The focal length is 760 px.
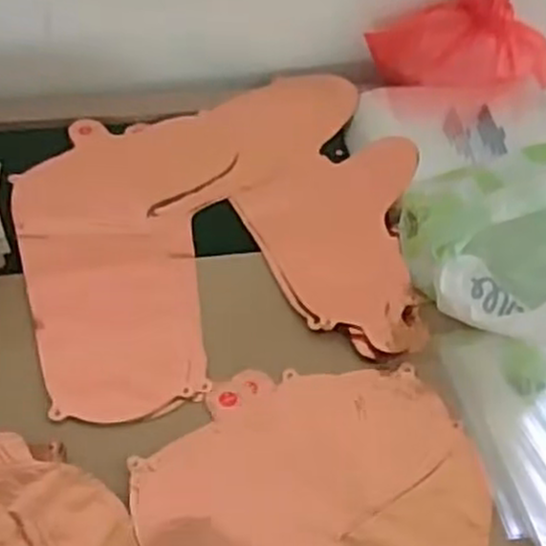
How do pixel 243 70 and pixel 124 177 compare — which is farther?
pixel 243 70

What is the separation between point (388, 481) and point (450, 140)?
1.442 feet

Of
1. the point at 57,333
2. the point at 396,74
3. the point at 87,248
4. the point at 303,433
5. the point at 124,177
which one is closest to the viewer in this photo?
the point at 303,433

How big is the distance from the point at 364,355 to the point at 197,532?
0.219 metres

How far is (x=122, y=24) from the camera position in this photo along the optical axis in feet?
3.009

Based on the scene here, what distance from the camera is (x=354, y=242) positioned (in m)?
0.768

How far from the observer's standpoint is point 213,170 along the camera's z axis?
33.96 inches

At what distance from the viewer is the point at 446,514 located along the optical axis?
572 millimetres

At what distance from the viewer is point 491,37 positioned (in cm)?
93.2

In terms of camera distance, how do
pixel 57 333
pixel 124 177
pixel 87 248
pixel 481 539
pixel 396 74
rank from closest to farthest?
pixel 481 539
pixel 57 333
pixel 87 248
pixel 124 177
pixel 396 74

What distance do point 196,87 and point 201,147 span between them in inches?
4.68

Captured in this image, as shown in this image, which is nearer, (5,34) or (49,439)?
(49,439)

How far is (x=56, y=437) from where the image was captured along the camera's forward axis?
0.600 metres

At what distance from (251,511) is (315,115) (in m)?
0.501

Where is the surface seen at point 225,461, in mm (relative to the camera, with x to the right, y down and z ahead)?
(-38, 152, 600)

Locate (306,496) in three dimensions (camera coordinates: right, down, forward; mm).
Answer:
(26, 175, 580)

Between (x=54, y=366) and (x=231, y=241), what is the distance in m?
0.219

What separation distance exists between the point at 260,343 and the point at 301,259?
11.3 cm

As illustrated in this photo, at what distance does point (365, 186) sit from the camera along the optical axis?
81.4 centimetres

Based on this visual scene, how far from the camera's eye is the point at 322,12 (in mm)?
962

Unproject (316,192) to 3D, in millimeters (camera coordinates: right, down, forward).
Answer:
(47, -83, 816)

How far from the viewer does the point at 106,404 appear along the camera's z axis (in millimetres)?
628

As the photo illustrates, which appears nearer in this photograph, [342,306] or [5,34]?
[342,306]
